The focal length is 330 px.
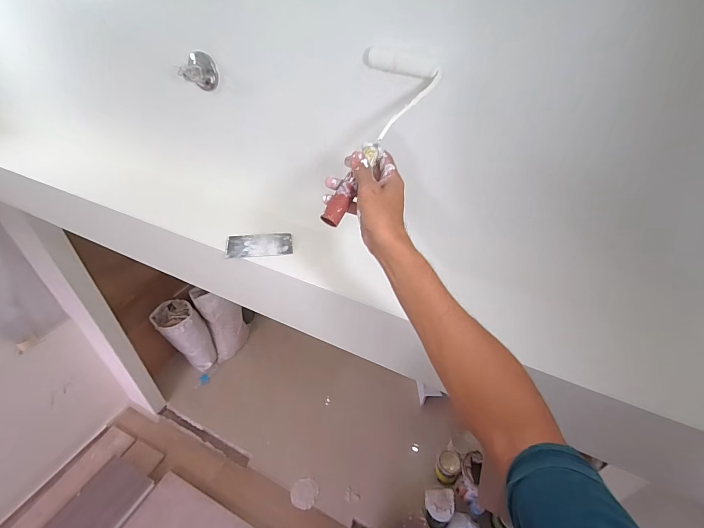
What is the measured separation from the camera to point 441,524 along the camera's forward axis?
89.35 inches

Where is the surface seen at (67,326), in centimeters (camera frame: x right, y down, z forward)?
(-191.5, 42.4, 224.2)

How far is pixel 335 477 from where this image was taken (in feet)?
8.222

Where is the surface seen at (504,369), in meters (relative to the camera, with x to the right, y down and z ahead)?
(0.155, 0.108, 0.339)

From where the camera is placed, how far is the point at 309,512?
2.347 m

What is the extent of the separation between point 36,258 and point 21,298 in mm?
280

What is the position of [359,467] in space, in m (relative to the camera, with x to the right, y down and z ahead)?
(0.057, 1.551, 2.536)

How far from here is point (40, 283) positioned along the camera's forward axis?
6.696ft

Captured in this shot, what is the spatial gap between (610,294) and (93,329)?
9.411ft

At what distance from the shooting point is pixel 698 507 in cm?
60.9

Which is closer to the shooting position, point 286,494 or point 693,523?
point 693,523

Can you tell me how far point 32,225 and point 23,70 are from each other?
3.839 feet

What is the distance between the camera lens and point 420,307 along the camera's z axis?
0.380 m

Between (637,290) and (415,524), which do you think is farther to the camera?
(415,524)

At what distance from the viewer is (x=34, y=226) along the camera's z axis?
1855mm

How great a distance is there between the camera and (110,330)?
238.2cm

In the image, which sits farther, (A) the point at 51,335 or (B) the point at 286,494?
(B) the point at 286,494

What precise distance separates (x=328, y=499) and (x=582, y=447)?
6.999 feet

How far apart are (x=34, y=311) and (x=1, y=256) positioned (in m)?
0.397

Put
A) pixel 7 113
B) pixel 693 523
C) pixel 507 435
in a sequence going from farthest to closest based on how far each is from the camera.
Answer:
pixel 7 113 > pixel 693 523 > pixel 507 435

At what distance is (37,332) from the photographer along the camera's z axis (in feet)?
6.938

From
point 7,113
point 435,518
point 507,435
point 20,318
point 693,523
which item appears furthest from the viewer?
point 435,518

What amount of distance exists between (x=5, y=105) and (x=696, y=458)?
2009mm
